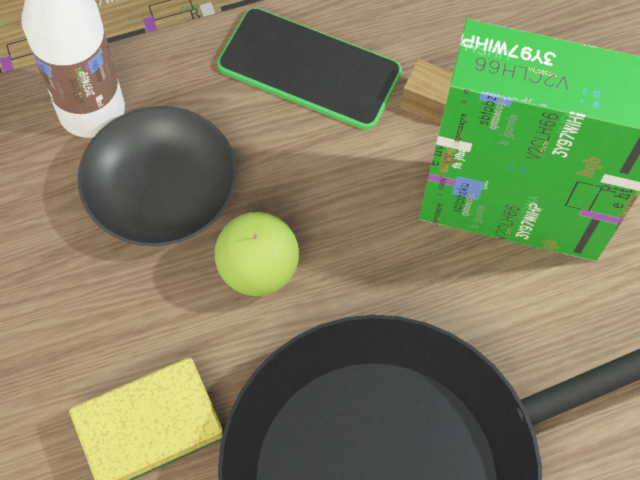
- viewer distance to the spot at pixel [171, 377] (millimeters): 843
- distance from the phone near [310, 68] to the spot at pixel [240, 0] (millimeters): 960
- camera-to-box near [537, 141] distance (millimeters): 770
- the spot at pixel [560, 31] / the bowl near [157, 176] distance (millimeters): 401
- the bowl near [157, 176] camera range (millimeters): 938
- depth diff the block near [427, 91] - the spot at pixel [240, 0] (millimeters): -951
